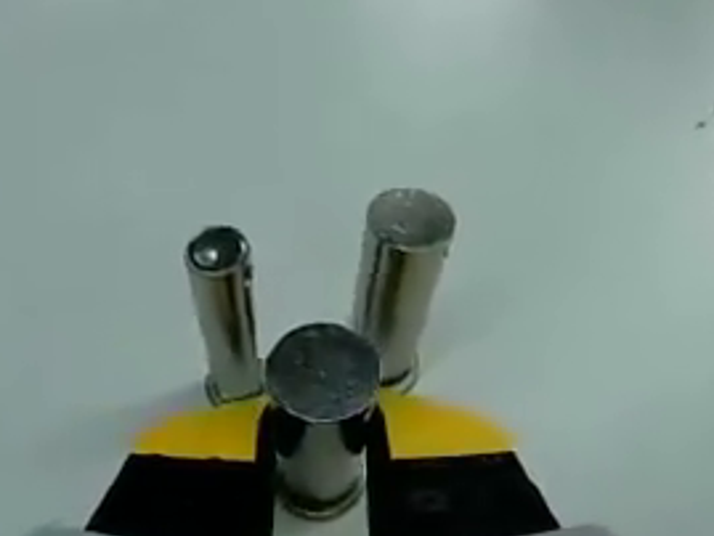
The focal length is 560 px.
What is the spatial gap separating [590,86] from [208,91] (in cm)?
20.9

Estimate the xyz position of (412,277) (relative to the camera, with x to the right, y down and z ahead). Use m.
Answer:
(0.012, 0.002, 0.122)

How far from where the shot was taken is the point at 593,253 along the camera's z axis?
0.206 metres

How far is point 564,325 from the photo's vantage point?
184 mm

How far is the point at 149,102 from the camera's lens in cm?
24.1

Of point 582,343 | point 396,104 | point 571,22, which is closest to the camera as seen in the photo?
point 582,343

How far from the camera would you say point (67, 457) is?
13.7cm

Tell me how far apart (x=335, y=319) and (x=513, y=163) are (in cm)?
11.3

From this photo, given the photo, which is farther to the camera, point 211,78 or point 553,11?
point 553,11

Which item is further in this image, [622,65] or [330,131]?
[622,65]

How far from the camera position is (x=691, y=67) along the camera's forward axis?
323mm

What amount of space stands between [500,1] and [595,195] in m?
0.196

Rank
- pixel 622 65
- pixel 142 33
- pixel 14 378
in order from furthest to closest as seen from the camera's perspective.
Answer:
pixel 622 65 > pixel 142 33 > pixel 14 378

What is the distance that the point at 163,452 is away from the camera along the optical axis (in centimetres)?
9.1

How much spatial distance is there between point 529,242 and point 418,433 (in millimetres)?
127

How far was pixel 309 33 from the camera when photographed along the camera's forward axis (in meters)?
0.294

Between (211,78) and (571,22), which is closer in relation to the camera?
(211,78)

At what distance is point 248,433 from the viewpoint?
97mm

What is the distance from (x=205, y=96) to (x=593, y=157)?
7.31 inches

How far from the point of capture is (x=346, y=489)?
0.130 metres

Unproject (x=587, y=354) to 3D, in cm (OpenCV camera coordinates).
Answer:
(7.7, 3.1, 17.6)

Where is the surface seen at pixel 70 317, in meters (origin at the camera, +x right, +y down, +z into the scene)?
(-0.092, 0.019, 0.166)

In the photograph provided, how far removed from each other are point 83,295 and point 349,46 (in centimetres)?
19.7
